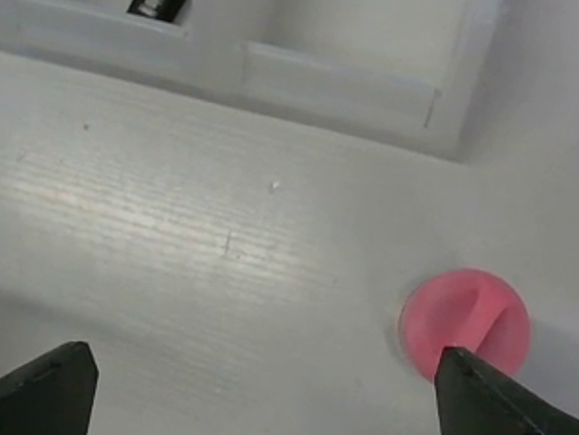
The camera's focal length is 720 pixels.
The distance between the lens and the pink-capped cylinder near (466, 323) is 22 centimetres.
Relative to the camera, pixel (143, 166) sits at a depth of 38 centimetres.
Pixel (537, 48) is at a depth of 37 centimetres.
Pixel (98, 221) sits 38 centimetres from the camera.
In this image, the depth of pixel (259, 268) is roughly 37 centimetres.
